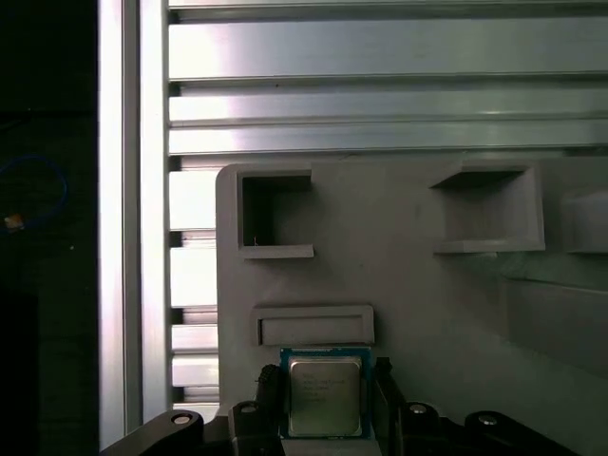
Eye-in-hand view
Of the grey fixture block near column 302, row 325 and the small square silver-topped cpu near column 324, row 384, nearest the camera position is the small square silver-topped cpu.
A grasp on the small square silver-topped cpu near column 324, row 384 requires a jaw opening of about 3 cm.
